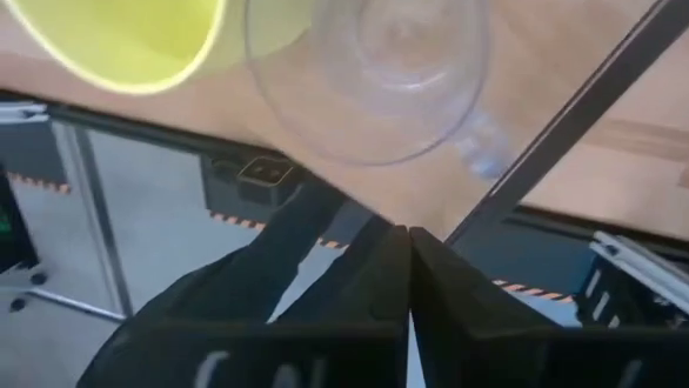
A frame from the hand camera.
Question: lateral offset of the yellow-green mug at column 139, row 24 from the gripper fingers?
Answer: Left by 10.2 centimetres

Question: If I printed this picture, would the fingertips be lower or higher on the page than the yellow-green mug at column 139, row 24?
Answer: Lower

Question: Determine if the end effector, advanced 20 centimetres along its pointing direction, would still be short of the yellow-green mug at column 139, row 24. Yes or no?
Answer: No

